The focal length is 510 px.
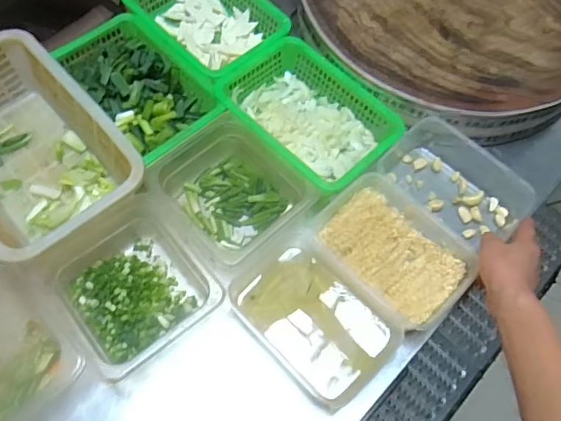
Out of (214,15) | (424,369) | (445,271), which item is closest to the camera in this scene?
(445,271)

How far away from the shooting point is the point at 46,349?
55.0 cm

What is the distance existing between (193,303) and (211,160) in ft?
0.599

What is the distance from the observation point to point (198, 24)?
29.90 inches

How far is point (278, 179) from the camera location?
0.640 metres

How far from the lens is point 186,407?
21.48 inches

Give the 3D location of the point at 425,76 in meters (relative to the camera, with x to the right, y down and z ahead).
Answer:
(0.189, -0.175, 0.658)

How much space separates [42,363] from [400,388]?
0.957 m

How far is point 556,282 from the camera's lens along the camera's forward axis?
146.9cm

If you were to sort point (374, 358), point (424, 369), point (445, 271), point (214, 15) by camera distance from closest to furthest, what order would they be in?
1. point (374, 358)
2. point (445, 271)
3. point (214, 15)
4. point (424, 369)

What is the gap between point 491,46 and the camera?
69.0 cm

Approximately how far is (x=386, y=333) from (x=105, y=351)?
304 mm

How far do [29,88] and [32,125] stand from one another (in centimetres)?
4.8

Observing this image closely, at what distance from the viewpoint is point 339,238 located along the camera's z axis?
63.2 cm

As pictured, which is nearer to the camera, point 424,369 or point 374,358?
point 374,358

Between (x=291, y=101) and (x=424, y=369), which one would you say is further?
(x=424, y=369)

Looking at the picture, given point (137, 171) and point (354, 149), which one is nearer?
point (137, 171)

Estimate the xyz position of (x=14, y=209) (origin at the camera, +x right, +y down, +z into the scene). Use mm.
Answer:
(-325, -1, 617)

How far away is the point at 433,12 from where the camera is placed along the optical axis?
0.697 m

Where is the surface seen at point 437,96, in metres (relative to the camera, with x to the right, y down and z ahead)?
(0.201, -0.146, 0.646)

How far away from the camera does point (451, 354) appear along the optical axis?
134.2 cm

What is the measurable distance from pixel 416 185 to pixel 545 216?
106.0 cm

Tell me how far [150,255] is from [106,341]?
0.113 meters
